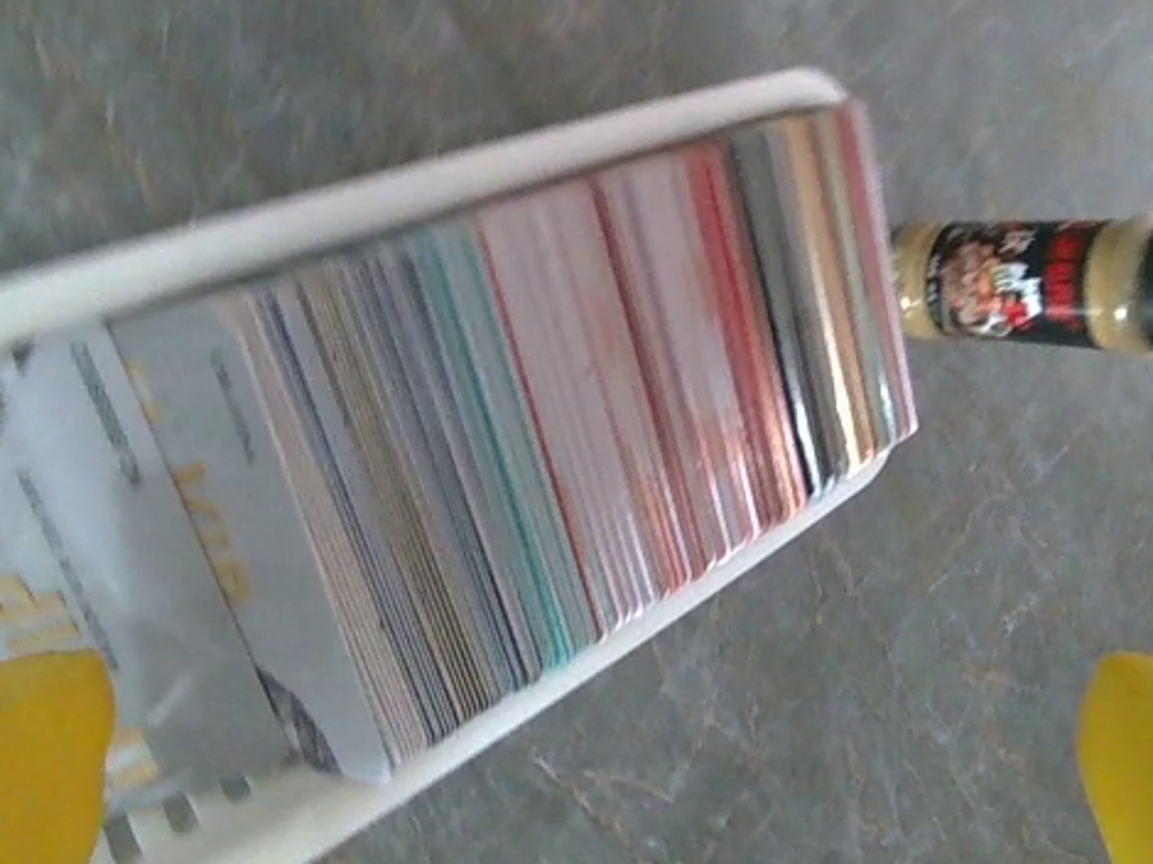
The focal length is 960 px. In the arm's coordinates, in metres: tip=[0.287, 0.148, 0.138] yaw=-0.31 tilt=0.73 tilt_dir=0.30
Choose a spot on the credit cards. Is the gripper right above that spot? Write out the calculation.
Credit cards: pixel (614, 396)
Spot straight below the gripper: (332, 541)
Gap right in the image ≈ 0.055 m
Gap up in the image ≈ 0.019 m
Image right, in the arm's axes = (cos(yaw), sin(yaw)) = (cos(-0.31), sin(-0.31)) = (0.952, -0.305)
Image up, in the arm's axes = (-sin(yaw), cos(yaw)) = (0.305, 0.952)
Move = gap right · image right + gap up · image up = 0.055 · (0.952, -0.305) + 0.019 · (0.305, 0.952) = (0.058, 0.001) m
New position = tip + move = (0.287, 0.148) + (0.058, 0.001) = (0.345, 0.149) m
Distance to move = √(0.058² + 0.001²) = 0.058 m
Lined up (within 0.02 m)? 0.058 ≥ 0.02, so no
